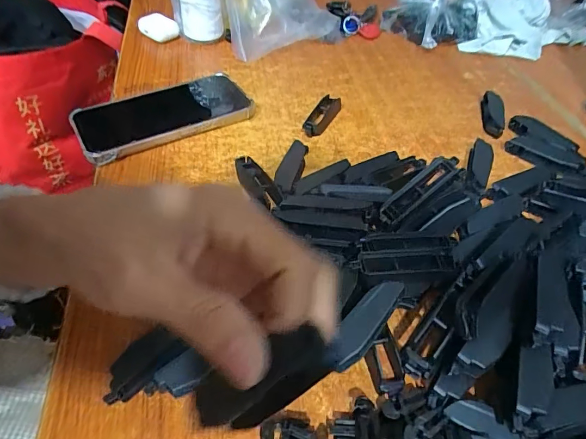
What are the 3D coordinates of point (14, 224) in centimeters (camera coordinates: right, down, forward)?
(-12.1, 0.2, 17.6)

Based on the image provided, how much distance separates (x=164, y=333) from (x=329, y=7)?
1.726ft

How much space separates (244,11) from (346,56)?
0.464 feet

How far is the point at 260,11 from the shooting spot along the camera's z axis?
528 millimetres

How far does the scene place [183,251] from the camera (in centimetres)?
14.0

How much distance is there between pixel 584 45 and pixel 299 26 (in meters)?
0.43

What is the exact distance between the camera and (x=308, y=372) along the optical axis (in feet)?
0.40

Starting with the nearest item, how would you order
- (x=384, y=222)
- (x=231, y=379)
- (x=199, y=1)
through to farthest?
(x=231, y=379) → (x=384, y=222) → (x=199, y=1)

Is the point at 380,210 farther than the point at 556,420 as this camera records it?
Yes

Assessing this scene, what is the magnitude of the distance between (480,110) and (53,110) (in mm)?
582

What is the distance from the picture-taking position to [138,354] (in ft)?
0.74

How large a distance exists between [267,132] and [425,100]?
198 millimetres

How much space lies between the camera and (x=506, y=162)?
15.20 inches

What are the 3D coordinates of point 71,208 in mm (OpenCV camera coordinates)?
(-87, -4, 158)

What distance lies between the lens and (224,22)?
0.51m

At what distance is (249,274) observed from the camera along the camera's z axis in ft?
0.47

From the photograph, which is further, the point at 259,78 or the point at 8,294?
the point at 259,78

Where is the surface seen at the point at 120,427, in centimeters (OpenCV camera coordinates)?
(-9.4, 11.3, 21.7)

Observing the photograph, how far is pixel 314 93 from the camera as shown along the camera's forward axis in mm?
458

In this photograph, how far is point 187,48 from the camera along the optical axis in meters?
0.52

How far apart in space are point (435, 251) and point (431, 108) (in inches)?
9.88

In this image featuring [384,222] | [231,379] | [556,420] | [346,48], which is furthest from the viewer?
[346,48]

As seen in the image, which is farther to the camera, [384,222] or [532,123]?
[532,123]
